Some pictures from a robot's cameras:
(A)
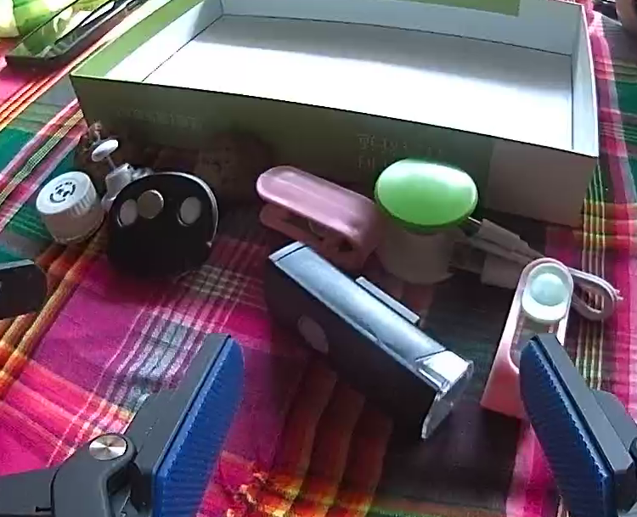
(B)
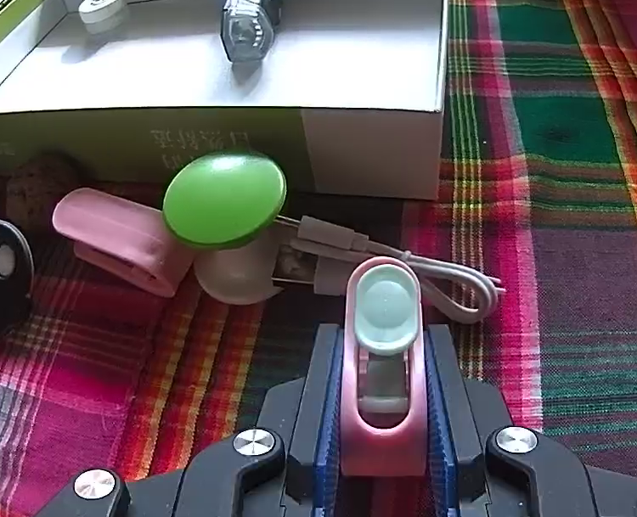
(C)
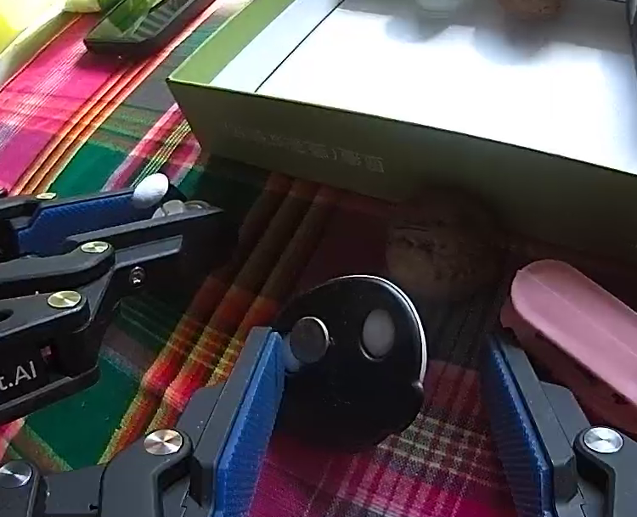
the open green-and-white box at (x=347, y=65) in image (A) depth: 275 mm
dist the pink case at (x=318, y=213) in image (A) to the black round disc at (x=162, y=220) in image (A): 59 mm
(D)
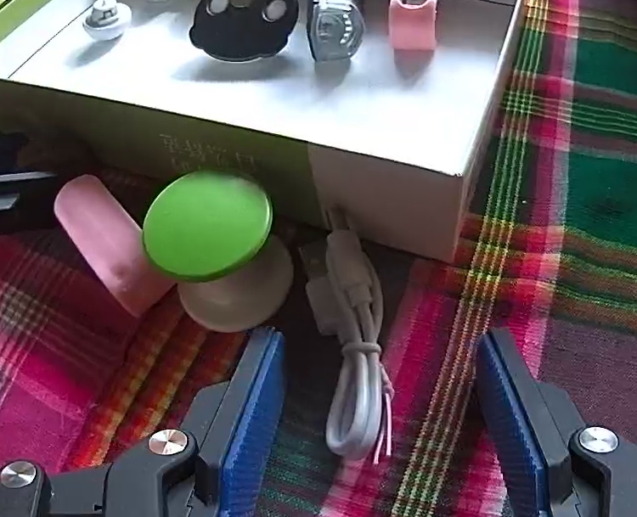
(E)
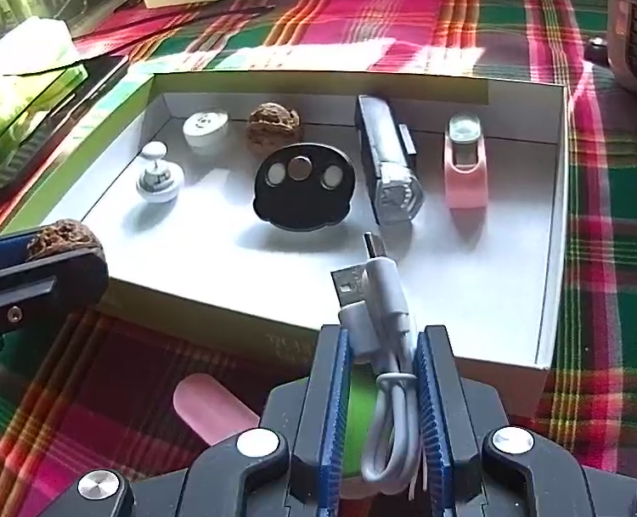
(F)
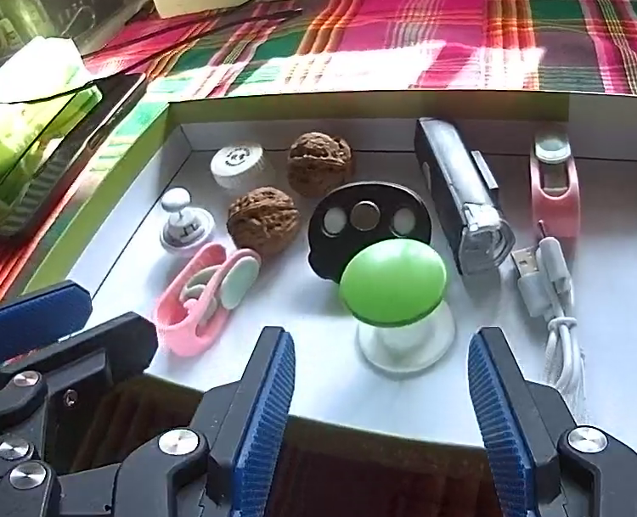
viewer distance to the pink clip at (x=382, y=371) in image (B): 108 mm
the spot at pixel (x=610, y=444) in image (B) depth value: 109 mm
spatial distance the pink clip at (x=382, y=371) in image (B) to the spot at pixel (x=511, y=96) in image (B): 130 mm
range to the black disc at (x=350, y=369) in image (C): 115 mm
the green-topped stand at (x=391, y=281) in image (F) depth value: 157 mm
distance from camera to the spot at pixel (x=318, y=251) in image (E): 226 mm
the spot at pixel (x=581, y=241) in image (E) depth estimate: 200 mm
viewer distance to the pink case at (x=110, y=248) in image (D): 135 mm
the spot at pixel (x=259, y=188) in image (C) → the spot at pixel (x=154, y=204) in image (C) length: 41 mm
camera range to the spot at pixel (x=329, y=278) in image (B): 143 mm
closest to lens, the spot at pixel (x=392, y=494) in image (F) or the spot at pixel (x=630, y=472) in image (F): The spot at pixel (x=630, y=472) in image (F)
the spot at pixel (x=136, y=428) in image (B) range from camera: 131 mm
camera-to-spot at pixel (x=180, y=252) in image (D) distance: 121 mm
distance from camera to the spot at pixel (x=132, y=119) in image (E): 295 mm
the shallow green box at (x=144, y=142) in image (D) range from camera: 156 mm
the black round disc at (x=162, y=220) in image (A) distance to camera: 188 mm
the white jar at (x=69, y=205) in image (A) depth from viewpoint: 197 mm
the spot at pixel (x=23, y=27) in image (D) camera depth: 228 mm
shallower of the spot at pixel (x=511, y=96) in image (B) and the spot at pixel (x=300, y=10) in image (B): The spot at pixel (x=511, y=96) in image (B)
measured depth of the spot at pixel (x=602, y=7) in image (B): 217 mm
